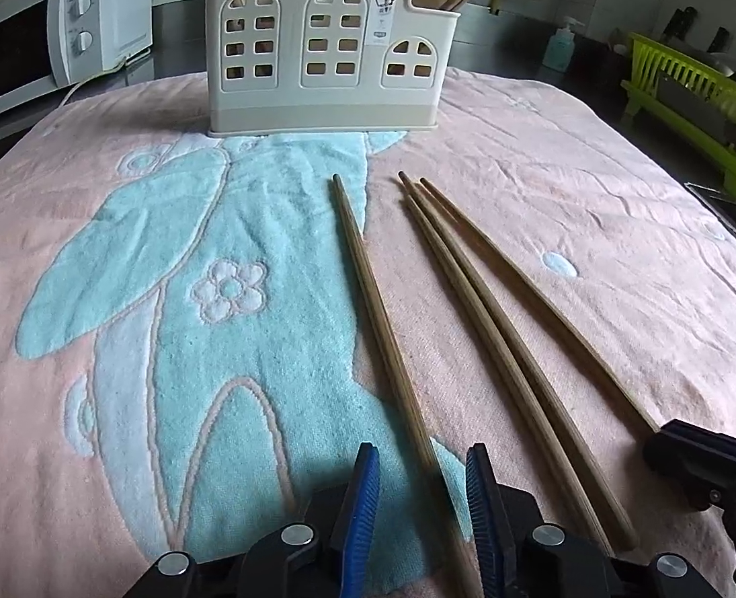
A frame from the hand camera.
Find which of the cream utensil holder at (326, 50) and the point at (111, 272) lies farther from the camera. the cream utensil holder at (326, 50)
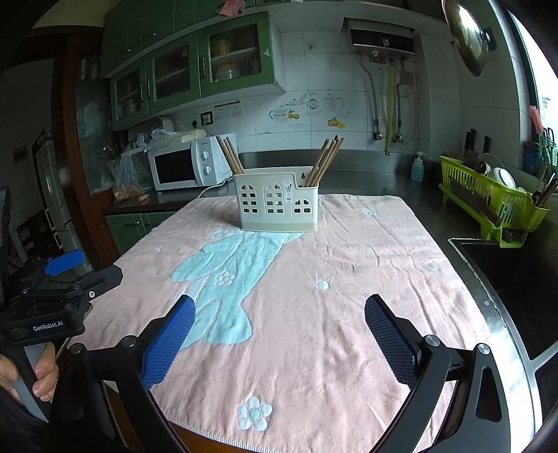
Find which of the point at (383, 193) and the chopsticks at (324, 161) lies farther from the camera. the point at (383, 193)
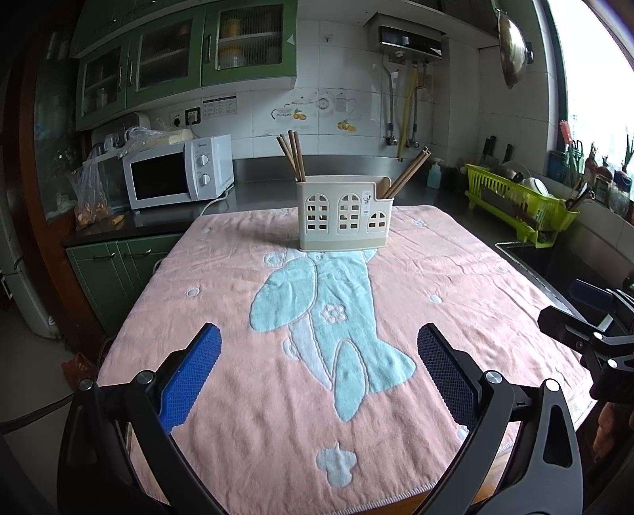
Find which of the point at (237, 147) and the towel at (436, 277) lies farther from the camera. the point at (237, 147)
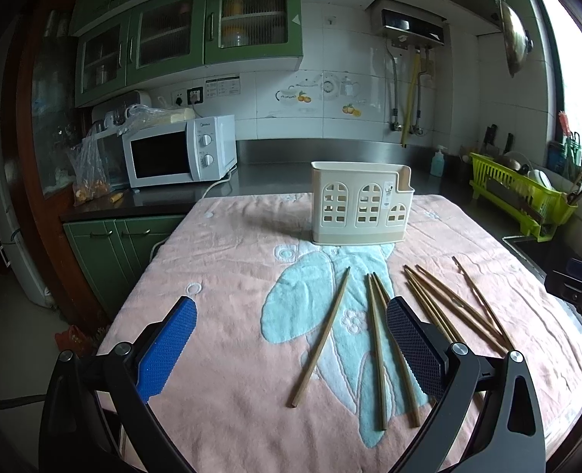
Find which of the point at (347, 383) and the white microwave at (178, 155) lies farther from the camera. the white microwave at (178, 155)
